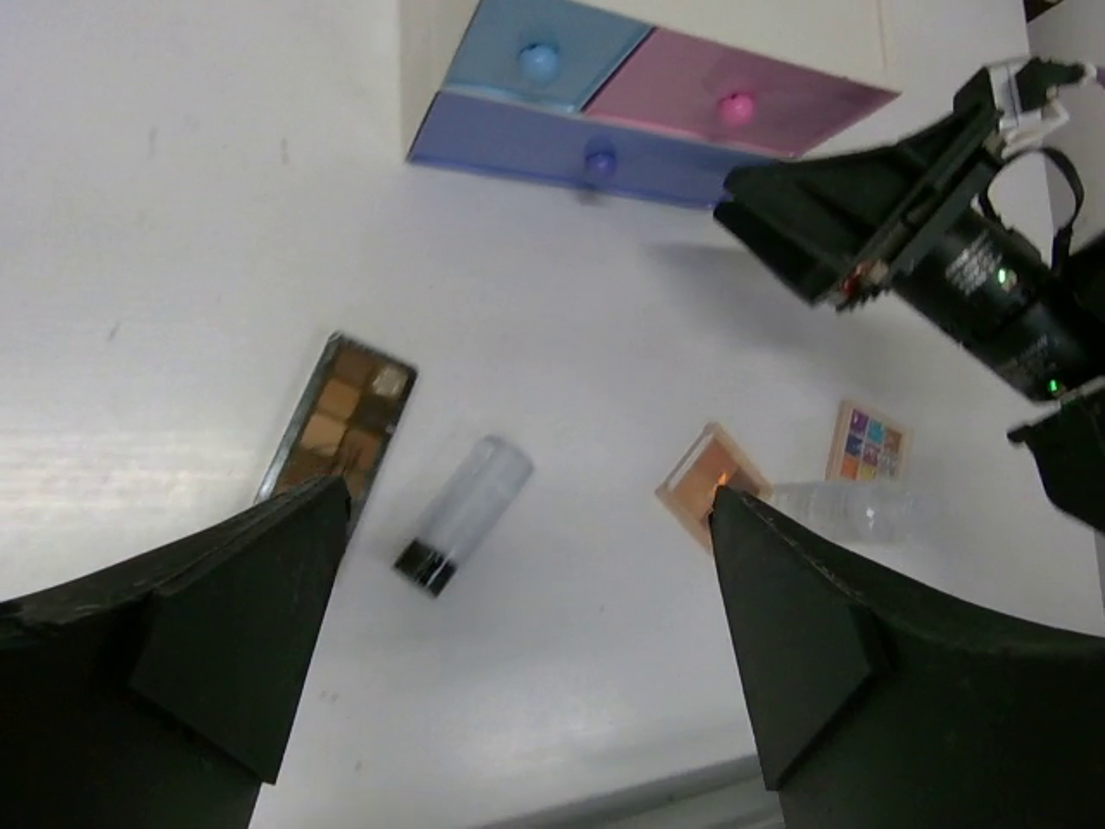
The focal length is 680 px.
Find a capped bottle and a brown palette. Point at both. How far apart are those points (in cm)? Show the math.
Capped bottle: at (463, 513), depth ≈ 36.0 cm
Brown palette: at (346, 411), depth ≈ 36.6 cm
Gap in the image plane ≈ 8.4 cm
Depth gap = 36.6 - 36.0 = 0.6 cm
Straight-line distance = sqrt(gap in the image plane^2 + depth gap^2) = sqrt(8.4^2 + 0.6^2) = 8.4 cm
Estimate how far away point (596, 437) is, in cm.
43.4
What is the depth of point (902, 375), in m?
0.561
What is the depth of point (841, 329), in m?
0.538
